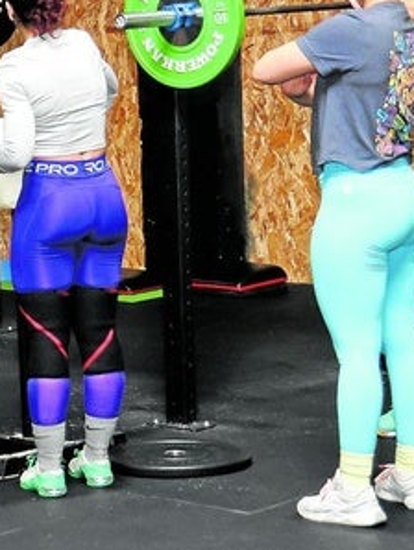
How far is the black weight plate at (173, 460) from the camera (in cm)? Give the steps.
Edges: (111, 457), (252, 457)
Real span: about 38.5 cm
Span in the image = 252 - 111 = 141 px
Focal length: about 1980 px
Depth = focal length * real span / span in the image = 1980 * 38.5 / 141 = 540.6 cm
